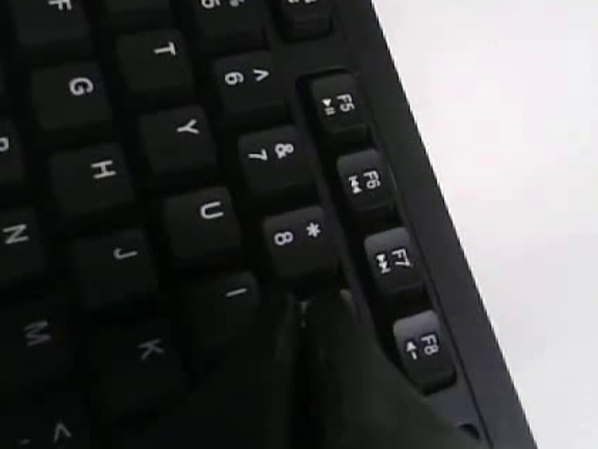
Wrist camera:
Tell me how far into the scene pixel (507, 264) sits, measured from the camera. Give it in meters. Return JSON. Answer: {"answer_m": 0.186}
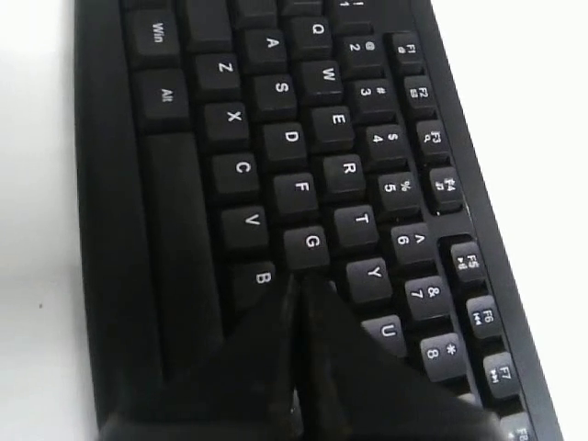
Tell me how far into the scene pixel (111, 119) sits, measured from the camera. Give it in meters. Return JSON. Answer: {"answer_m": 0.153}
